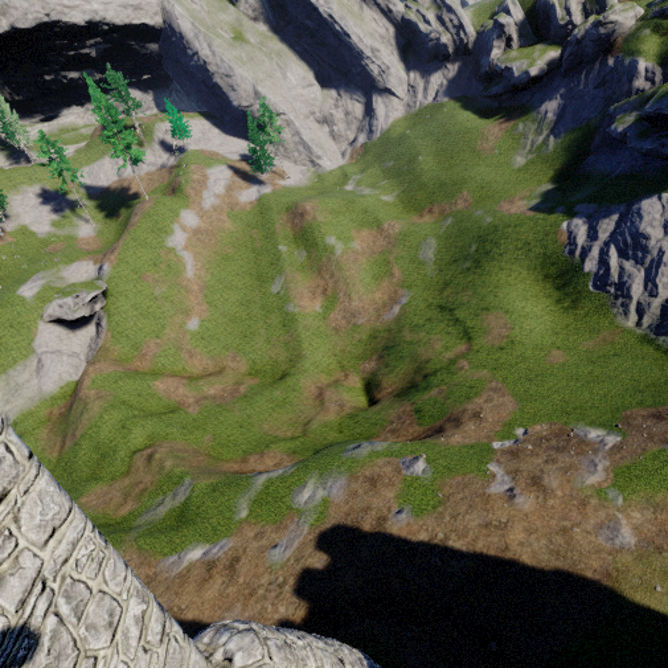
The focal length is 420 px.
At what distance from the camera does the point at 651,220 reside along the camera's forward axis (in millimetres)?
36413

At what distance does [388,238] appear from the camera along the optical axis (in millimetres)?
54745

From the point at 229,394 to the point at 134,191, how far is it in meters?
42.5

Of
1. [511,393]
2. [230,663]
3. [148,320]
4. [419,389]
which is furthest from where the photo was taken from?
[148,320]

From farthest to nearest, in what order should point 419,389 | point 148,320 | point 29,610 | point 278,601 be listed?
point 148,320 → point 419,389 → point 278,601 → point 29,610

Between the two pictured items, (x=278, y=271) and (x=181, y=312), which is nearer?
(x=181, y=312)

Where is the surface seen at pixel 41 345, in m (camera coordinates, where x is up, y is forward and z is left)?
(-1.30, 45.40, 32.32)

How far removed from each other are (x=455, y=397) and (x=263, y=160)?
157ft

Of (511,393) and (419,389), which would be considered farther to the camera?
(419,389)

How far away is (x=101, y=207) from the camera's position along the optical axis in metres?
65.6

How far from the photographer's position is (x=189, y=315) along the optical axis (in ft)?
167

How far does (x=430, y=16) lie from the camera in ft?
224

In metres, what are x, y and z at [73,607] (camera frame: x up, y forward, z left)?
(-3.80, 5.74, 3.63)

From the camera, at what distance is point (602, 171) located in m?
44.3

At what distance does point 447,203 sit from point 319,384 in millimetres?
30510

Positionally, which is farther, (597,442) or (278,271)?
(278,271)

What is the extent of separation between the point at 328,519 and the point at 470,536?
7.50 metres

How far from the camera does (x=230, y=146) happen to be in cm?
7220

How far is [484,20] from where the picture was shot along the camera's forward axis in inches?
2727

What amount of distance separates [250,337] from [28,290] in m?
27.2

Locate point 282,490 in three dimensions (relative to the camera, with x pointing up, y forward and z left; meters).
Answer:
(-9.78, 26.44, 3.29)

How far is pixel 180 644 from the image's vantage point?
25.8ft

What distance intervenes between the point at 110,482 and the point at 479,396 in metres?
29.5
